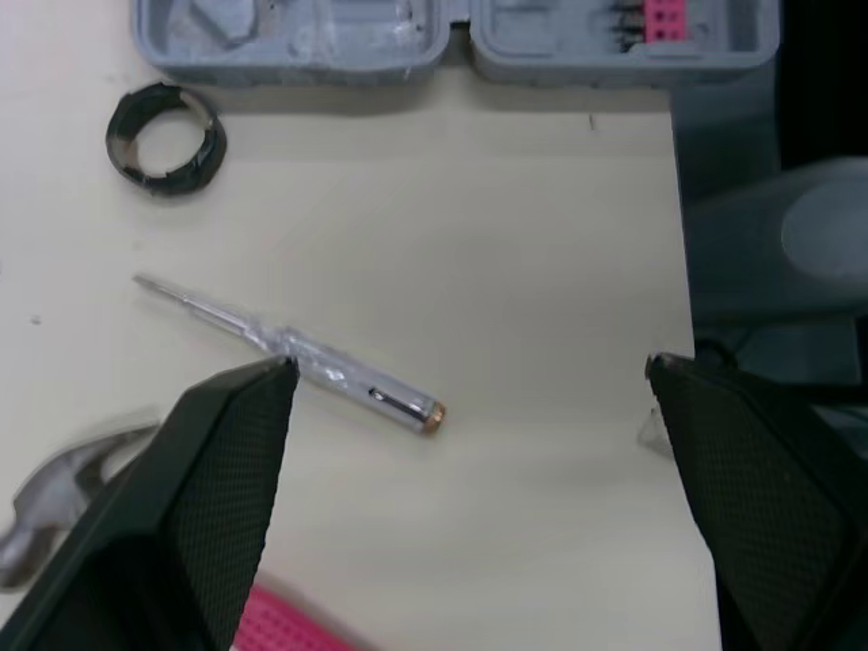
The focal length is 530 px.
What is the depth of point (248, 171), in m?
0.212
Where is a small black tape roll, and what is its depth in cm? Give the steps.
Position in the image: (164, 136)
Opposite edges: (114, 114), (219, 166)
Size in pixels = √((219 − 114)² + (166 − 114)²) = 117 px
True size ≈ 4.4 cm
Distance = focal length × true size ÷ size in pixels = 530 × 4.4 ÷ 117 = 19.9 cm
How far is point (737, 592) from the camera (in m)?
0.076
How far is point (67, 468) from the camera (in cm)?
18.7
